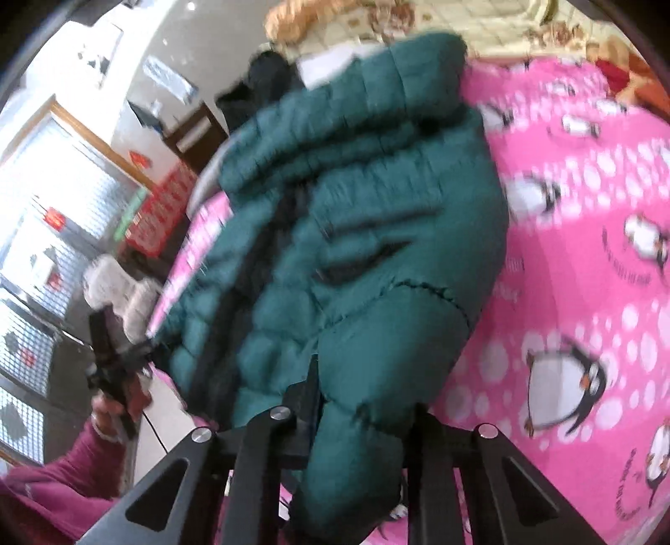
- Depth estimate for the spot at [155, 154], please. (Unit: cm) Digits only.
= 166.2
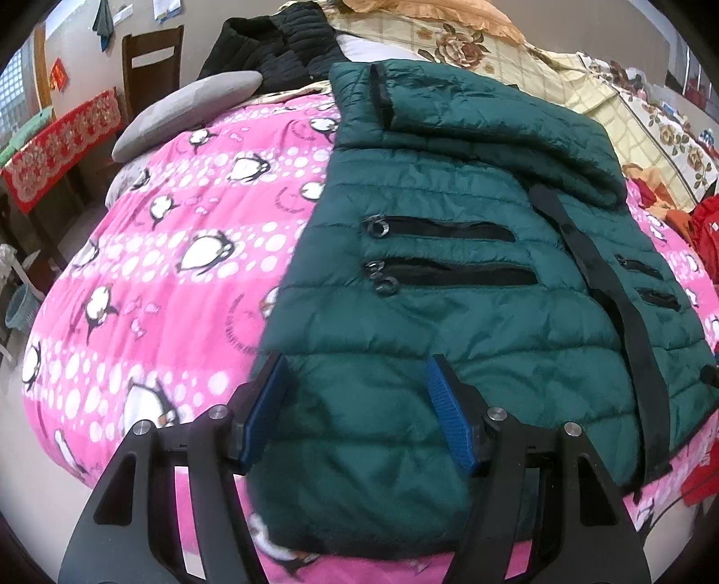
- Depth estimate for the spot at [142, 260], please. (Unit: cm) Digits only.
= 20.3
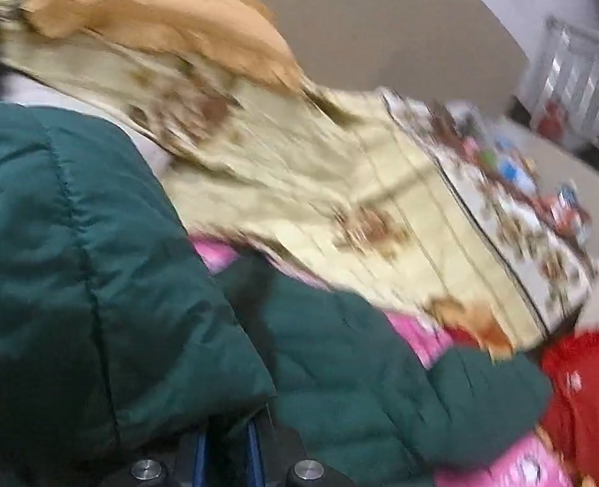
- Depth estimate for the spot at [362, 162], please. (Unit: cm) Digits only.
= 113.5
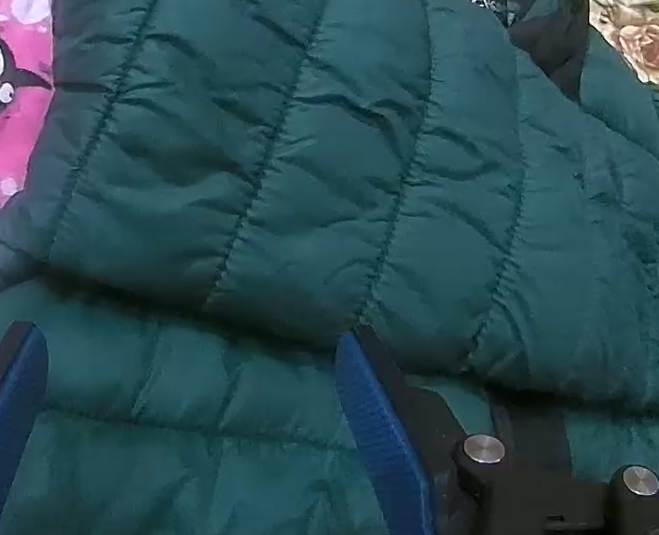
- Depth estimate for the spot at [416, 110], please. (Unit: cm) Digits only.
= 18.7
